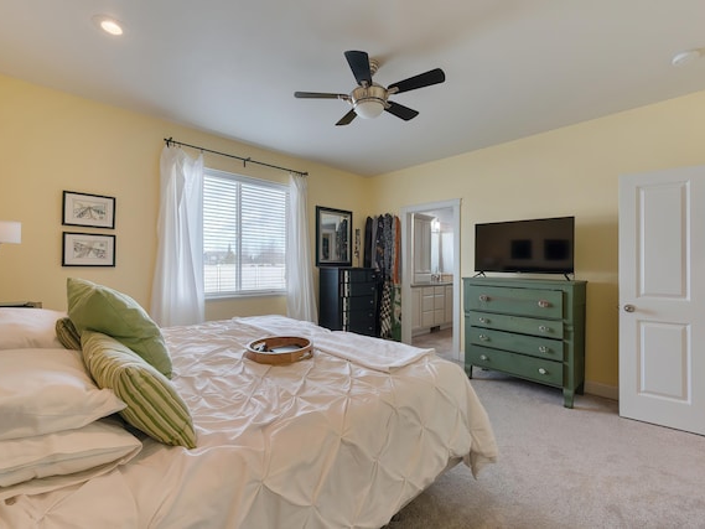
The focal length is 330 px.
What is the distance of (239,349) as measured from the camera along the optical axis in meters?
1.96

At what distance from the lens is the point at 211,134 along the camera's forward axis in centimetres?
355

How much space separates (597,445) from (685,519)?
668 mm

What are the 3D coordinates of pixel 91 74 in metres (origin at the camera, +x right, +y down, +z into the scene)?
(-1.98, -1.43, 2.42)

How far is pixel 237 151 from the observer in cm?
379

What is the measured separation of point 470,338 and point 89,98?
4.28 m

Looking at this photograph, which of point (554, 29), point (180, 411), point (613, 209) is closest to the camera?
point (180, 411)

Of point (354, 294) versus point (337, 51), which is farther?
point (354, 294)

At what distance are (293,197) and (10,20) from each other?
2740mm

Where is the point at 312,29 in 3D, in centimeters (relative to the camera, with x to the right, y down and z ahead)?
(-24, -142, 198)

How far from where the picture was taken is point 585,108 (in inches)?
120

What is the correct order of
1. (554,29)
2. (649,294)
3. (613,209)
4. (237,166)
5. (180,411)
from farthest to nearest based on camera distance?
(237,166) > (613,209) > (649,294) > (554,29) > (180,411)

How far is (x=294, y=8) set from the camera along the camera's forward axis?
5.97 feet

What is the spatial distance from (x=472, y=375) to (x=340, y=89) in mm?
3186

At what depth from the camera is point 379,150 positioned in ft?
13.4

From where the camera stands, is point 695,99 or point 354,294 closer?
point 695,99

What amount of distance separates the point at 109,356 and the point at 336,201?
4.08 m

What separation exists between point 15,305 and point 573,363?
14.6ft

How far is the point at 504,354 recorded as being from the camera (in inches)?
133

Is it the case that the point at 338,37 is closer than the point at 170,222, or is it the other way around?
the point at 338,37

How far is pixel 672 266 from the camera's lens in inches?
102

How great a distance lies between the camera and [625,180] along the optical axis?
277 cm

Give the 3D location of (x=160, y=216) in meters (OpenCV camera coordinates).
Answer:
(-1.89, -0.47, 3.17)
